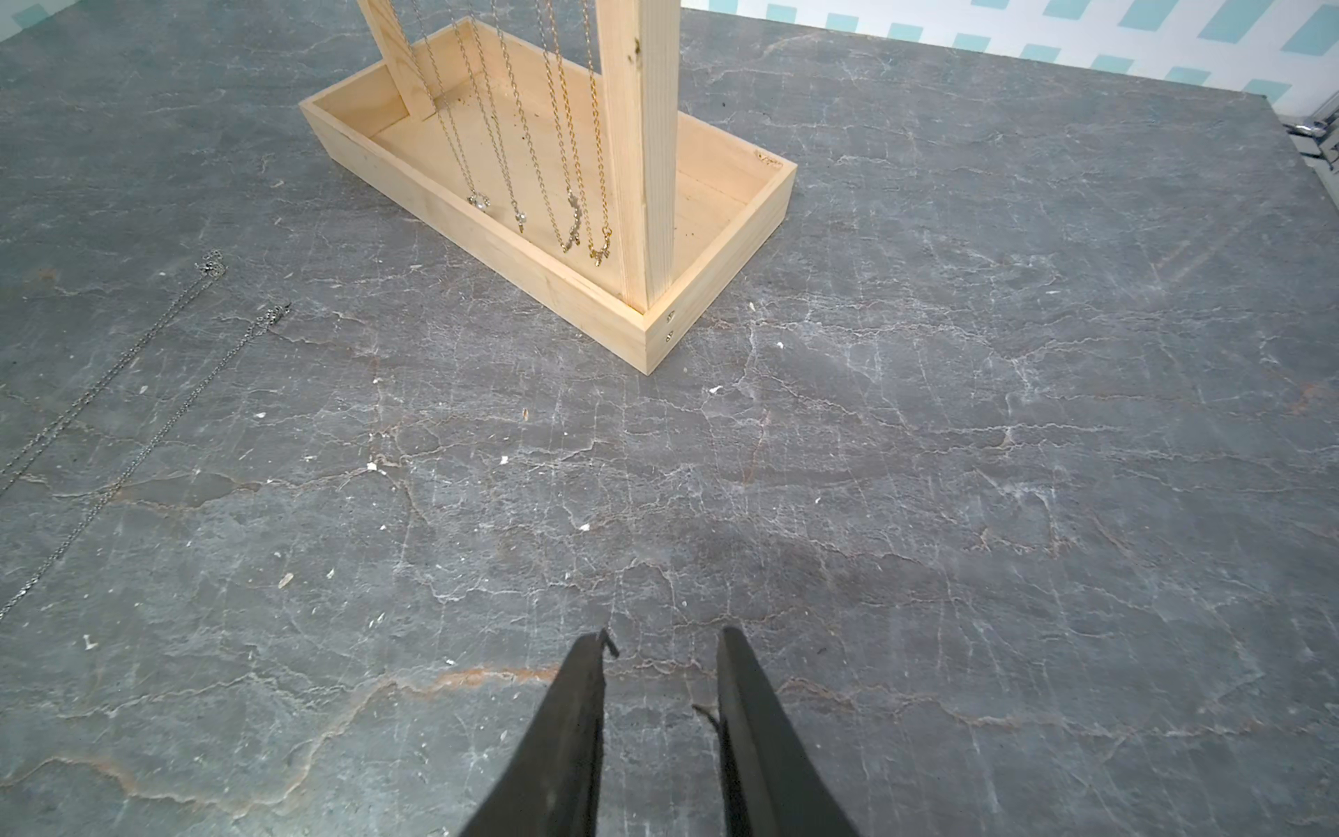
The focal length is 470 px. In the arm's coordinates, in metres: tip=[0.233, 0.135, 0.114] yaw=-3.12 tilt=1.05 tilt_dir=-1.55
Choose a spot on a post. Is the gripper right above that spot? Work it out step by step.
Post: pixel (634, 126)
Going straight down, the gripper lands at: (663, 704)
Error right in the image ≈ -0.010 m
Error up in the image ≈ 0.160 m
Image right, in the arm's axes = (cos(yaw), sin(yaw)) = (cos(-3.12), sin(-3.12)) = (-1.000, -0.022)
Image up, in the arm's axes = (-sin(yaw), cos(yaw)) = (0.022, -1.000)
Move = error right × image right + error up × image up = -0.010 × (-1.000, -0.022) + 0.160 × (0.022, -1.000) = (0.014, -0.160) m
Goal = tip + move = (0.233, 0.135) + (0.014, -0.160) = (0.247, -0.025) m
Distance to move = √(0.014² + (-0.160)²) = 0.161 m
Lined up (within 0.02 m)? 0.161 ≥ 0.02, so no
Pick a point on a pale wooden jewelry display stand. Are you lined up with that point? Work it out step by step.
Pale wooden jewelry display stand: pixel (699, 196)
Going straight down, the gripper lands at: (663, 704)
Error right in the image ≈ 0.025 m
Error up in the image ≈ 0.287 m
Image right, in the arm's axes = (cos(yaw), sin(yaw)) = (cos(-3.12), sin(-3.12)) = (-1.000, -0.022)
Image up, in the arm's axes = (-sin(yaw), cos(yaw)) = (0.022, -1.000)
Move = error right × image right + error up × image up = 0.025 × (-1.000, -0.022) + 0.287 × (0.022, -1.000) = (-0.019, -0.288) m
Goal = tip + move = (0.233, 0.135) + (-0.019, -0.288) = (0.214, -0.153) m
Distance to move = √((-0.019)² + (-0.288)²) = 0.289 m
Lined up (within 0.02 m)? 0.289 ≥ 0.02, so no
